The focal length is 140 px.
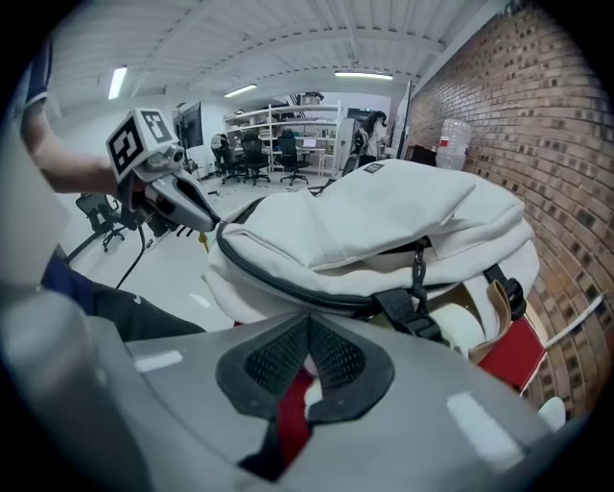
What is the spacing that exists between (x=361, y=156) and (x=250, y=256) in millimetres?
2367

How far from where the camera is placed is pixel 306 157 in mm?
3251

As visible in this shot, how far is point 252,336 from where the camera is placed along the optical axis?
68 millimetres

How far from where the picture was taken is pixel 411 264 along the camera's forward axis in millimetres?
132

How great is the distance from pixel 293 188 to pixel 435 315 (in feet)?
9.544

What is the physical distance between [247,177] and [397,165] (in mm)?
3783

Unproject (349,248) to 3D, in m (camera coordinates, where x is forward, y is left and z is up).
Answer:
(0.138, -0.037, -0.006)

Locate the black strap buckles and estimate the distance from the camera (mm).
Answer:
(422, 322), 93 mm

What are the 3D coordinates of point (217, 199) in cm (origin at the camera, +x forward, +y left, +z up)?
(236.2, 175.4, 79.3)

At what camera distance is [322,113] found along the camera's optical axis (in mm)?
3118

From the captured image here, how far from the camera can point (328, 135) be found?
3.253m

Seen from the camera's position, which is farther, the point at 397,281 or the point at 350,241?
the point at 350,241

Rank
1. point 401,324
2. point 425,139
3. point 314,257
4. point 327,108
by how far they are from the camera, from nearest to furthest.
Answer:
point 401,324 < point 314,257 < point 425,139 < point 327,108

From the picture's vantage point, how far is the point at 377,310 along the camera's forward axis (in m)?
0.110

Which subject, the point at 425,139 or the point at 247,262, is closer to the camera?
the point at 247,262

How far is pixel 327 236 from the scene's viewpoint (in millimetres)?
163

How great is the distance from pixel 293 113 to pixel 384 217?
482.4cm

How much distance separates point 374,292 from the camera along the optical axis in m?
0.114
